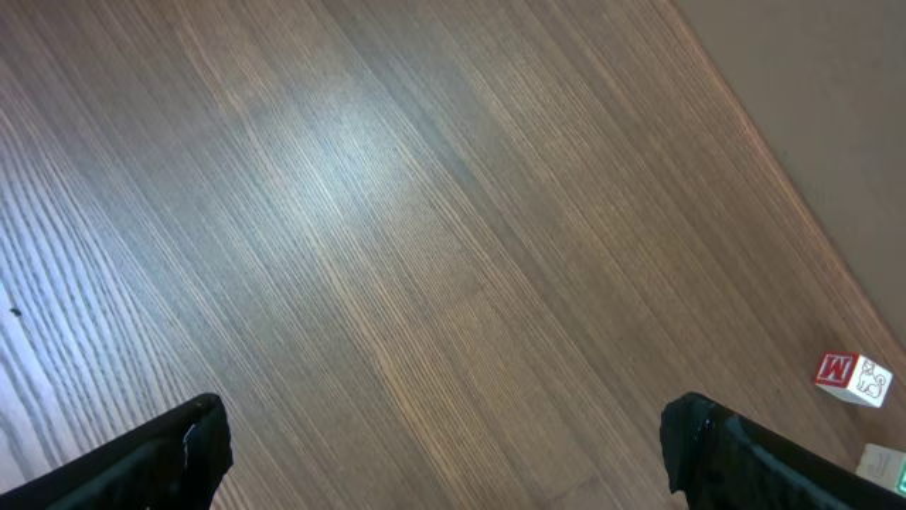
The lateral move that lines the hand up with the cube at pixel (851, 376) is 31 cm right.
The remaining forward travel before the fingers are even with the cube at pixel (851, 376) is 20 cm.
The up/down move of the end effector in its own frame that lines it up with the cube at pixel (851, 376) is 16 cm down.
